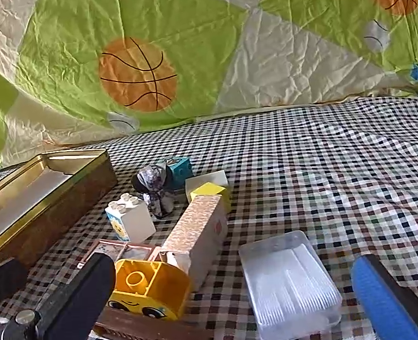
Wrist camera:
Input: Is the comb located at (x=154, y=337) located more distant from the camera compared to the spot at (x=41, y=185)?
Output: nope
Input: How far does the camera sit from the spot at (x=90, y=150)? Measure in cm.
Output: From where the picture was taken, the spot at (x=90, y=150) is about 42.1 centimetres away.
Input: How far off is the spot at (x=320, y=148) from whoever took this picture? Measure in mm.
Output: The distance between the lens and the spot at (x=320, y=148) is 381 millimetres.
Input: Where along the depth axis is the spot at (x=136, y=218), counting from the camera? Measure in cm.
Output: Along the camera's viewing axis, the spot at (x=136, y=218) is 26.8 centimetres out.
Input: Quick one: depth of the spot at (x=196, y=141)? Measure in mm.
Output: From where the picture was taken, the spot at (x=196, y=141) is about 498 millimetres away.
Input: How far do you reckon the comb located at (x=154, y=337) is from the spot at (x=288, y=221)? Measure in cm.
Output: The distance separating the comb located at (x=154, y=337) and the spot at (x=288, y=221) is roughly 16.2 centimetres.
